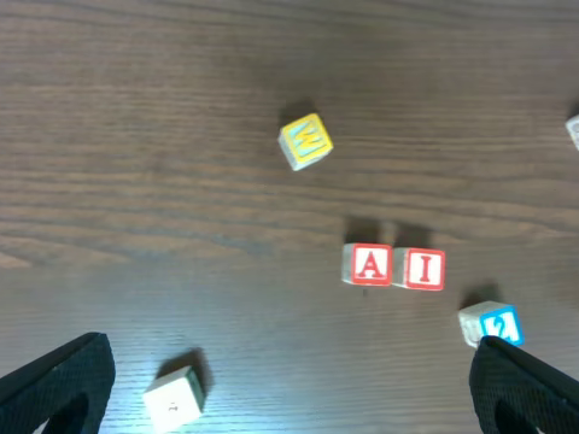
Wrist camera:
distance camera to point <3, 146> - 11.7 inches
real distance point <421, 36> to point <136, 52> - 9.5 inches
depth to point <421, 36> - 13.4 inches
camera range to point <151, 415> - 10.4 inches
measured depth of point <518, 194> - 13.2 inches
